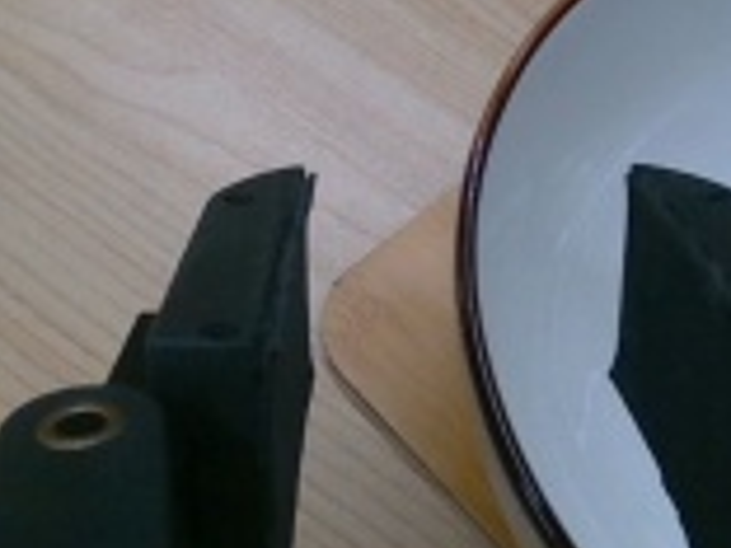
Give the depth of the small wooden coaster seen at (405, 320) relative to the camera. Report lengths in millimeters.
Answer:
180 mm.
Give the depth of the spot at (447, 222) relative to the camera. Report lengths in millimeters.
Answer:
189 mm.
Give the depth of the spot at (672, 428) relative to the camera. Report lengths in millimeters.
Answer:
87 mm.
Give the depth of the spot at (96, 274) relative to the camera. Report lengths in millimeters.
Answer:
188 mm.
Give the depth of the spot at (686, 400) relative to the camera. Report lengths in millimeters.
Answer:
85 mm.
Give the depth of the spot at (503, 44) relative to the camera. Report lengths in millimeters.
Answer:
209 mm.
